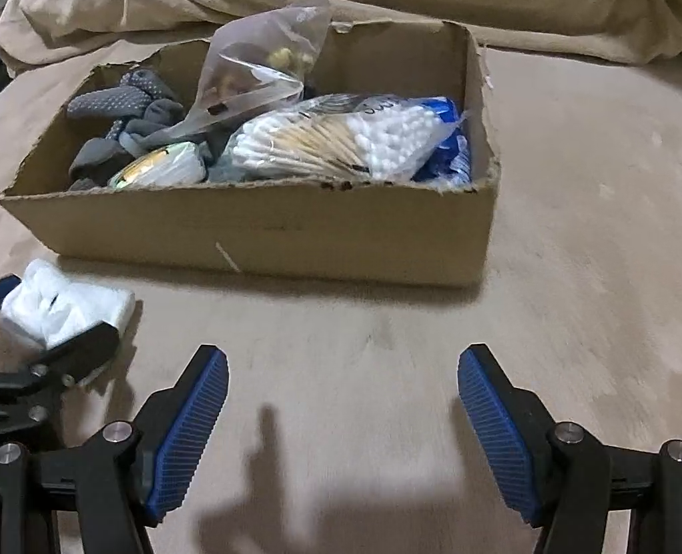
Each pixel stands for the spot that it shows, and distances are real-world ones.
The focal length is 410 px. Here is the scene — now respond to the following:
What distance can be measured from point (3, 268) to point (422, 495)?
308mm

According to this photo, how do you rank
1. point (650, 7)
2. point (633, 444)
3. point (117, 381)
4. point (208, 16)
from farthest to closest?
point (208, 16) > point (650, 7) > point (117, 381) > point (633, 444)

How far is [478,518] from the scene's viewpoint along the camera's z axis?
0.131 m

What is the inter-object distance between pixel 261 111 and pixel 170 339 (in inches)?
4.58

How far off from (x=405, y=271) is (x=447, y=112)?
0.090 metres

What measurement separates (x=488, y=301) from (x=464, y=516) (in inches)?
3.64

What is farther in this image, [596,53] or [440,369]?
[596,53]

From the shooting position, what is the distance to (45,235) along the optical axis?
197 mm

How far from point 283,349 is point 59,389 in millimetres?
96

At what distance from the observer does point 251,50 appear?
0.173m

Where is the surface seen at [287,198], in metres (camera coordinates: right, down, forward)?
(-0.018, -0.026, 0.134)

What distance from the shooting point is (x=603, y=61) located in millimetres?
265

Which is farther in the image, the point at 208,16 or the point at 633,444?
the point at 208,16

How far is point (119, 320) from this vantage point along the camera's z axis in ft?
0.572

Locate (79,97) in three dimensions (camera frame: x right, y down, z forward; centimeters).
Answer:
(-17.0, -11.2, 20.7)

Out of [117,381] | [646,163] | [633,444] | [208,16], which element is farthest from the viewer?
[208,16]

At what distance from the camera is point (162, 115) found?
0.723 ft

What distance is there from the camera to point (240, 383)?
17.2 centimetres

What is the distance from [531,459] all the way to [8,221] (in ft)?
1.225

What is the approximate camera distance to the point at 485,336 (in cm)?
16.6

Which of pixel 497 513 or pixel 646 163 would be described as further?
pixel 646 163

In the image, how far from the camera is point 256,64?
173 millimetres

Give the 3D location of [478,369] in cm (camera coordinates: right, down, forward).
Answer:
(3.7, 2.5, 10.4)
